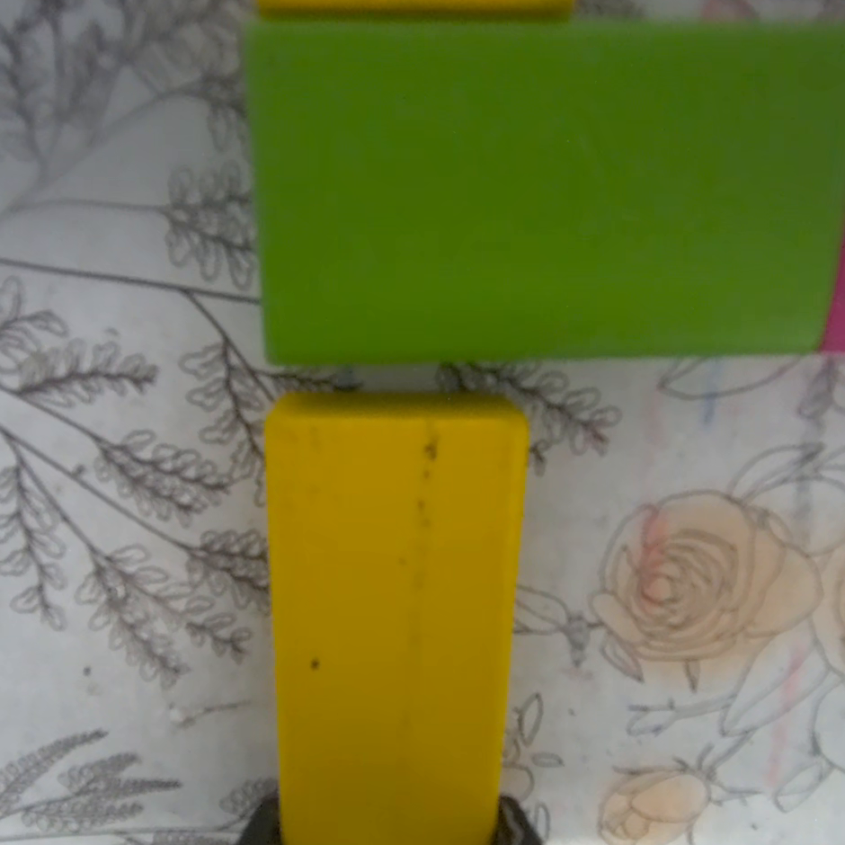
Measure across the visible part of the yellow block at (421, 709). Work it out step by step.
Physical size ≈ 2.9 cm
Opposite edges: (278, 709), (506, 709)
Size in pixels = 506 − 278 = 228 px
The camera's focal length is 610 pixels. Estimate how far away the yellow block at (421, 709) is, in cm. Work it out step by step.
Depth = focal length × physical size / size in pixels = 610 × 2.9 / 228 = 7.8 cm
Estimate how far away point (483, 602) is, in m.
0.074
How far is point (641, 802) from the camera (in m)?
0.102
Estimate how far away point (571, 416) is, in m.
0.082
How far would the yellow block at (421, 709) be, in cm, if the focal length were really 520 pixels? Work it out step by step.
Depth = focal length × physical size / size in pixels = 520 × 2.9 / 228 = 6.6 cm
